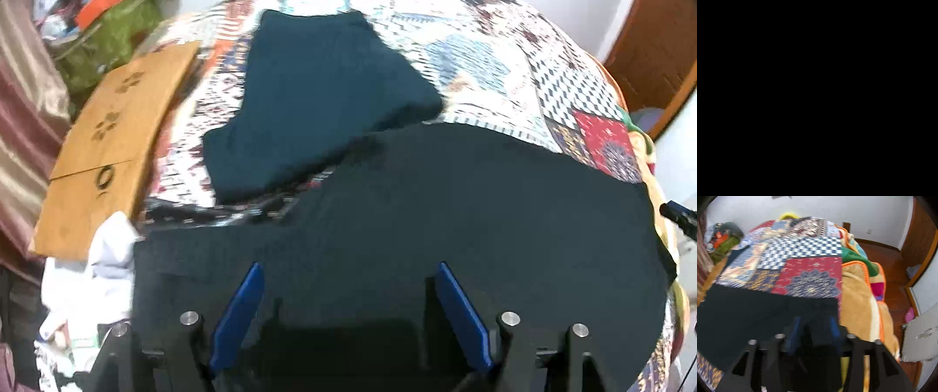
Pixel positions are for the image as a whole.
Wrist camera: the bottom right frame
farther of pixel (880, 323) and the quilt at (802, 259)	the quilt at (802, 259)
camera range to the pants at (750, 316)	16.2 centimeters
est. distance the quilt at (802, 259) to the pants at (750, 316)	22.4 centimeters
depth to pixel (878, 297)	22.5 centimeters
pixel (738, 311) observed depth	15.7 centimeters
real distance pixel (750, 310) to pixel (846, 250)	31.9 centimeters
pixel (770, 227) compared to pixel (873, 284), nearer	pixel (873, 284)
